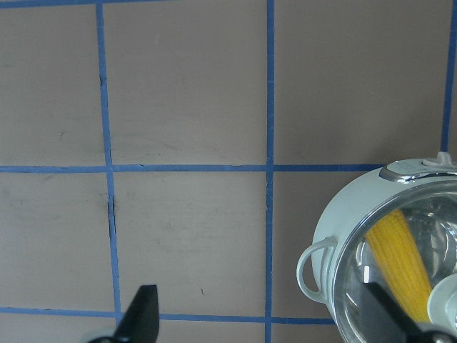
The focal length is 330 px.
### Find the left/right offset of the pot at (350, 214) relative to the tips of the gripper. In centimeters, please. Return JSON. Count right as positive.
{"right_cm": 12.2}

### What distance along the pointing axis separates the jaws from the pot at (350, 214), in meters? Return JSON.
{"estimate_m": 0.210}

